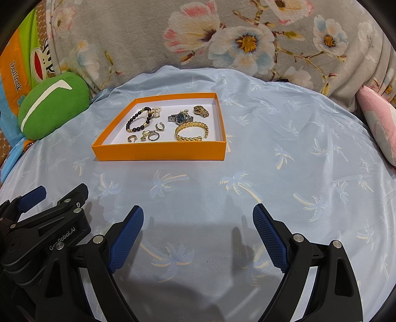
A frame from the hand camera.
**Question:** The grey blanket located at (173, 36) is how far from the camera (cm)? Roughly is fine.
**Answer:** about 34 centimetres

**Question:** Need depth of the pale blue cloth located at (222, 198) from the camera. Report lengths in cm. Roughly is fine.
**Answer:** about 17 centimetres

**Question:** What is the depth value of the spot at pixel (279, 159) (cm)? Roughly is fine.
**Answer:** about 21 centimetres

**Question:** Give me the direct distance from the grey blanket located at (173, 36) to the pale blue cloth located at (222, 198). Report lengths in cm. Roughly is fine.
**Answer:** about 48 centimetres

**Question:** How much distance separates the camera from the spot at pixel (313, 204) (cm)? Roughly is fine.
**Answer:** about 15 centimetres

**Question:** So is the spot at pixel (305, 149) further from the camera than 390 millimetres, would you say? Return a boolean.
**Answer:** false

